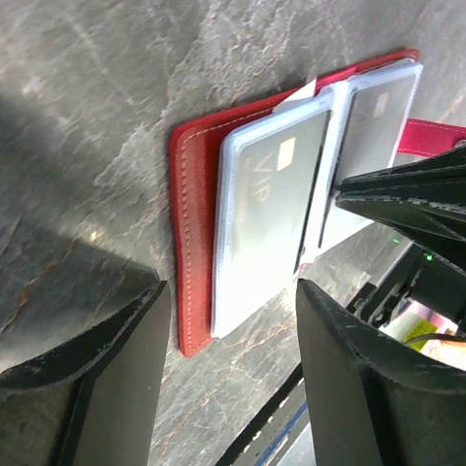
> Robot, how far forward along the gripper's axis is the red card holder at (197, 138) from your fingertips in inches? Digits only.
0.8
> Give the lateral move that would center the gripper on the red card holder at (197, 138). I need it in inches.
0.4 to the left
